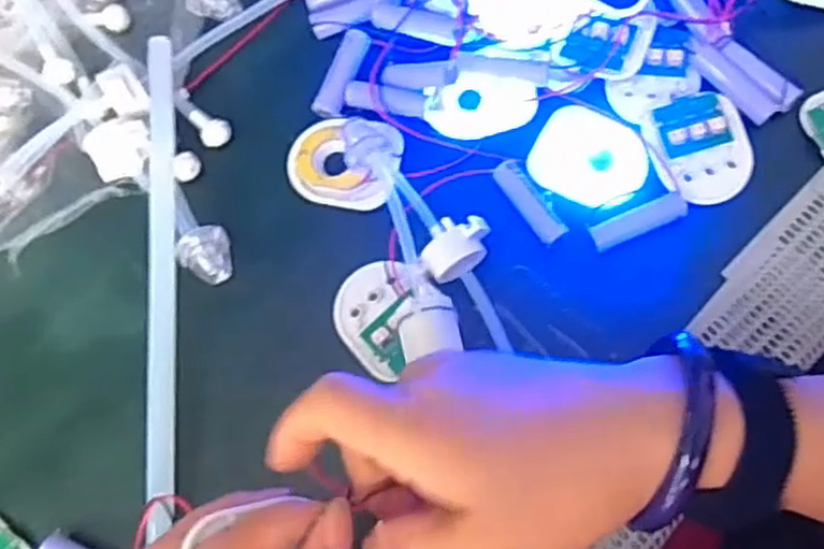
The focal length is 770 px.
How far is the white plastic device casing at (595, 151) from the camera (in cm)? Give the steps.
Opposite edges: (538, 134), (644, 184)
Actual size ≈ 6.1 cm
Size in pixels = √((644 - 538)² + (184 - 134)²) = 117 px
Depth = focal length × actual size / size in pixels = 770 × 6.1 / 117 = 40.1 cm
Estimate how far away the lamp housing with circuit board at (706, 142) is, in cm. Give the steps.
Opposite edges: (675, 100), (736, 197)
Actual size ≈ 5.9 cm
Size in pixels = √((736 - 675)² + (197 - 100)²) = 115 px
Depth = focal length × actual size / size in pixels = 770 × 5.9 / 115 = 39.5 cm
